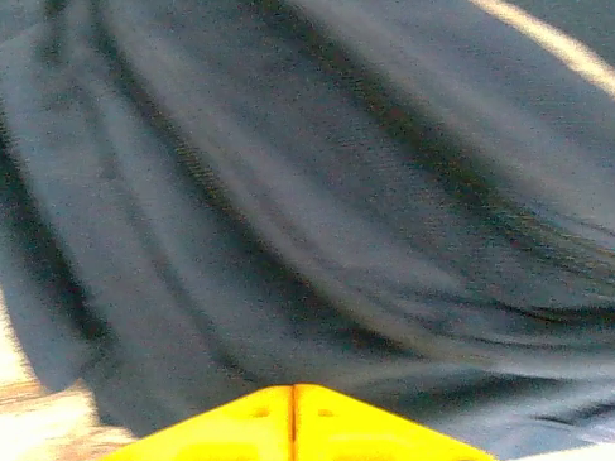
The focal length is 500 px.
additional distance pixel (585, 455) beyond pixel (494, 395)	11 centimetres
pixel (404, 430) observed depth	7 centimetres
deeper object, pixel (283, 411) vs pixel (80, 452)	pixel (80, 452)
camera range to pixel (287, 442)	7 centimetres
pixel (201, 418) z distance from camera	8 centimetres
